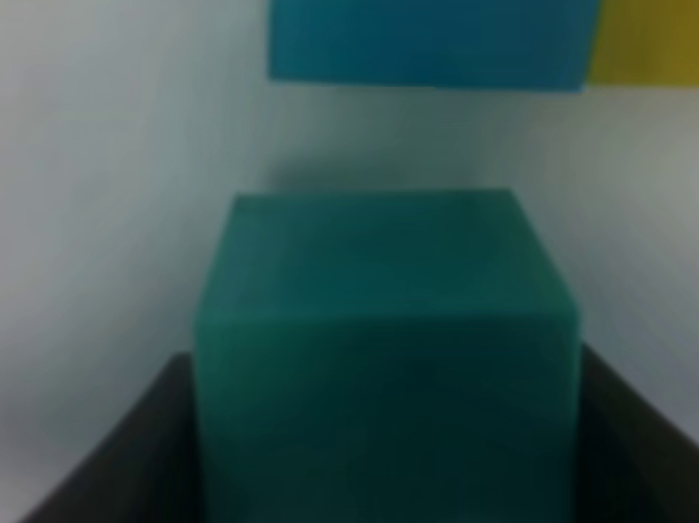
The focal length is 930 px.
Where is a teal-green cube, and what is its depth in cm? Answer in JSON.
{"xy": [389, 339], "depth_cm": 9.8}
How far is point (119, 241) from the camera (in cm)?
15.2
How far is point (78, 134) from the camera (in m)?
0.146
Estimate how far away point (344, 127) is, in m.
0.150
